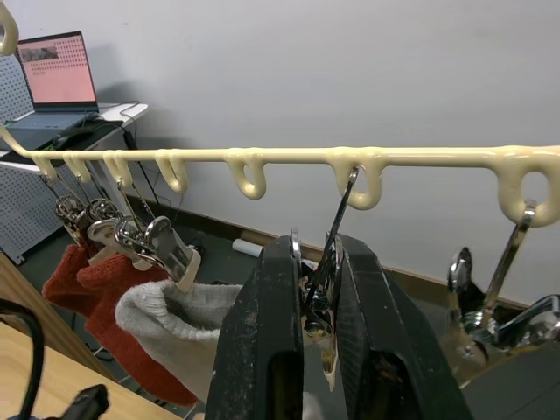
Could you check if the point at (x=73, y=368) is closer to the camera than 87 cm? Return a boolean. True
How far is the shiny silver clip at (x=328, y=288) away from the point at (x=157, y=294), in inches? 3.3 in.
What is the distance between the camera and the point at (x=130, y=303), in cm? 14.6 cm.
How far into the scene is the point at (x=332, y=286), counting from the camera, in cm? 9.0 cm.
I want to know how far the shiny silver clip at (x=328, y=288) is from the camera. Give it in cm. 9.1 cm.
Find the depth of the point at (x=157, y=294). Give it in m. 0.142 m.
